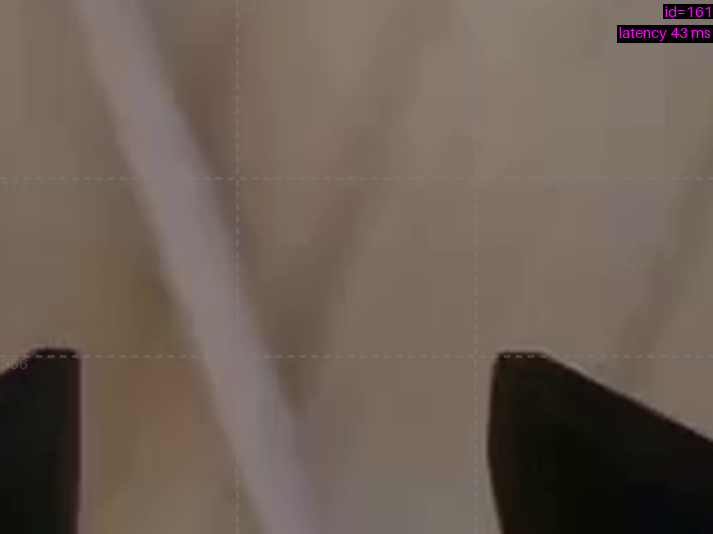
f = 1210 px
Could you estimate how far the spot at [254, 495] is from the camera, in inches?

roughly 5.9 inches

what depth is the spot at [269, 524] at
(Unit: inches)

roughly 5.9 inches

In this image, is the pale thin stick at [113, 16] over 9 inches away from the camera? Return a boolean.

false

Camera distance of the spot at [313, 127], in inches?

roughly 5.7 inches

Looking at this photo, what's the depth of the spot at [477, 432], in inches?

roughly 6.1 inches

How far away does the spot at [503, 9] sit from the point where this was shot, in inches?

roughly 5.8 inches

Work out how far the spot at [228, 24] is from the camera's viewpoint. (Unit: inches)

roughly 5.6 inches

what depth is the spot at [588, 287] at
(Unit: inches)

roughly 6.0 inches

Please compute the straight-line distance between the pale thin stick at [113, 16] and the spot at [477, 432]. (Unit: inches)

roughly 2.7 inches

